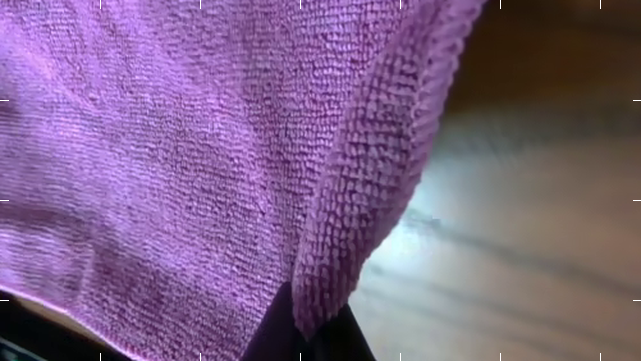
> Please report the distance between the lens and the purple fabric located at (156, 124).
Around 0.144 meters.
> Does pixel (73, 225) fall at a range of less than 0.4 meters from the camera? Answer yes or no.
Yes.
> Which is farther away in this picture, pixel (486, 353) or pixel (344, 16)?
Pixel (486, 353), it's more distant.
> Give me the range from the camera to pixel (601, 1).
About 0.086 meters from the camera.
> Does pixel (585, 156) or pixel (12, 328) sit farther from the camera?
Pixel (12, 328) is the more distant one.
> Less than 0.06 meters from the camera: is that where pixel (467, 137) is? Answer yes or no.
No.
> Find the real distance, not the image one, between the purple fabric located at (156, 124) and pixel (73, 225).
Roughly 0.070 meters.
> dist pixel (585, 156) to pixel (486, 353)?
Best guess: 0.075 meters.
